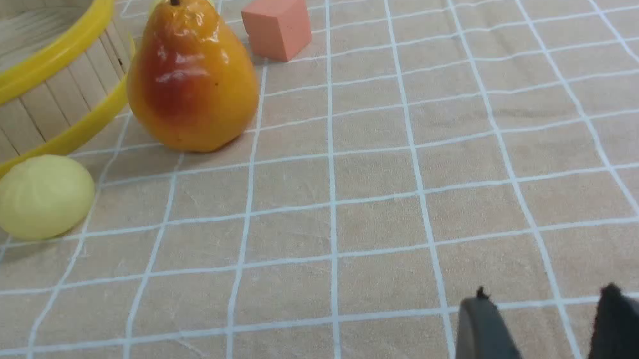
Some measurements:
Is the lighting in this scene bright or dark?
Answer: Bright
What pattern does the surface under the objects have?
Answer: A grid of pale lines
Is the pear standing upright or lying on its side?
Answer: The pear is standing upright.
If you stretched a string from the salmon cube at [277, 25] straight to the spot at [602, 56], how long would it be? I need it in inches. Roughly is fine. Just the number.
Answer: 8
